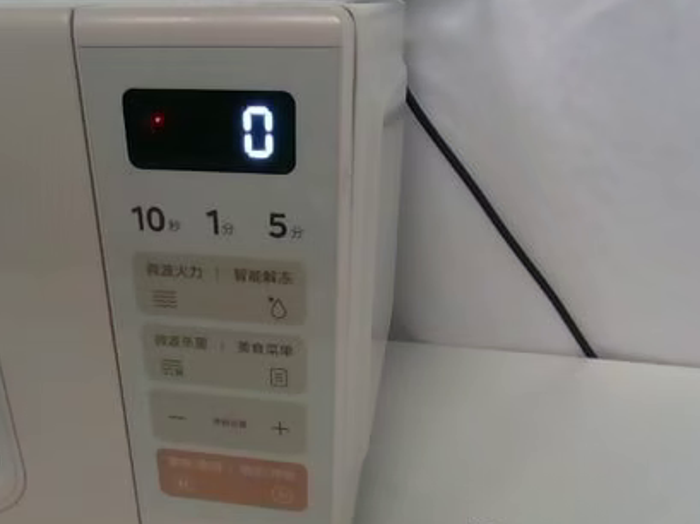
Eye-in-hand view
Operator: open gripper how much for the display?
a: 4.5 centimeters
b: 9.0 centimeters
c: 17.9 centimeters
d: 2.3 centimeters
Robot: d
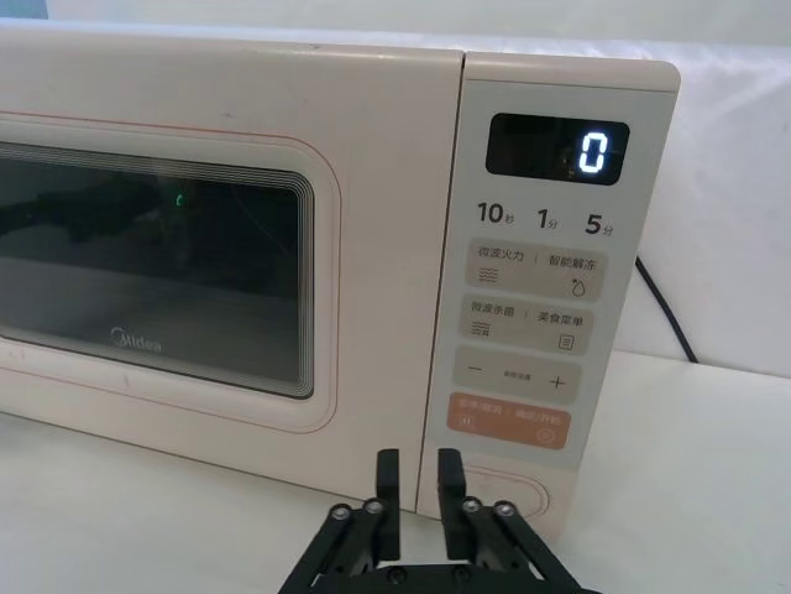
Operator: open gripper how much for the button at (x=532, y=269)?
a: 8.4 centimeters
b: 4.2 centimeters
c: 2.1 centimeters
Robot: c
